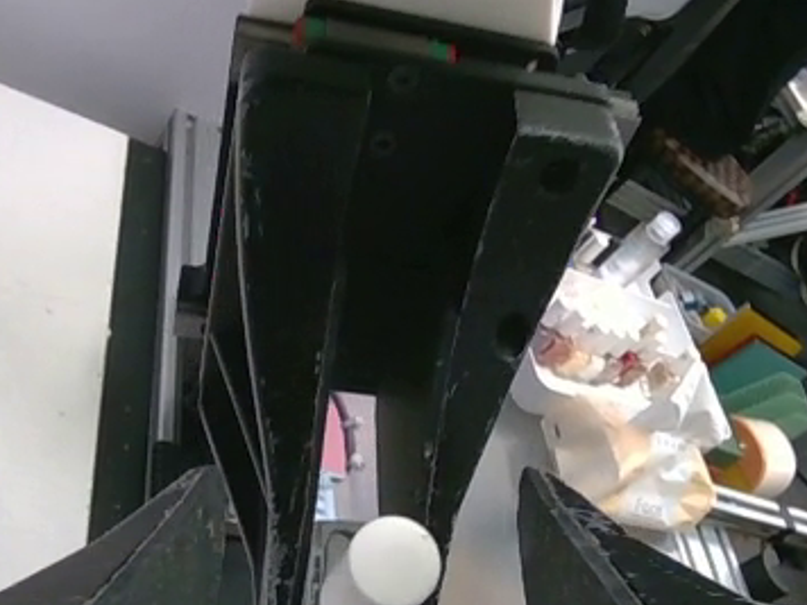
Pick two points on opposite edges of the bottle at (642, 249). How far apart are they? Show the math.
True size ≈ 9.2 cm
Edge pixels: (612, 280), (675, 217)
Size in pixels = √((675 − 612)² + (280 − 217)²) = 89 px
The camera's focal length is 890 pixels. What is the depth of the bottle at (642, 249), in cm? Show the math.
Distance from the camera = focal length × true size / size in pixels = 890 × 9.2 / 89 = 92.0 cm
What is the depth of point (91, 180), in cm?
66.7
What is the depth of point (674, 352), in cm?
90.5
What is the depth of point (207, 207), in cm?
72.1
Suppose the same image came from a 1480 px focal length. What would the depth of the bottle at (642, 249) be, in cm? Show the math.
Distance from the camera = focal length × true size / size in pixels = 1480 × 9.2 / 89 = 153.0 cm
